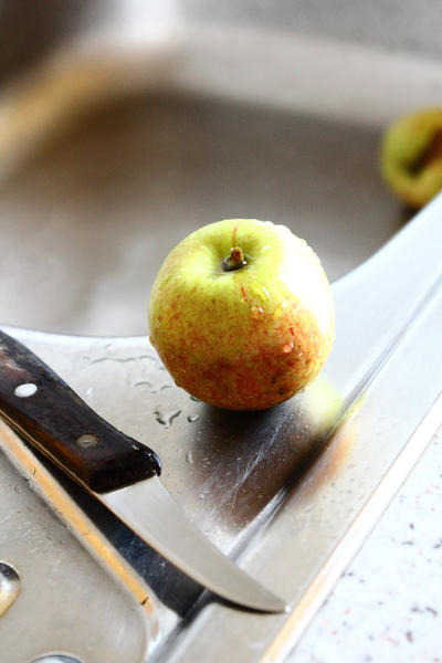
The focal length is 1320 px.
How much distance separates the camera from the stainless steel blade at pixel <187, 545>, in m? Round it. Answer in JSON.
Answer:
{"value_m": 0.44}
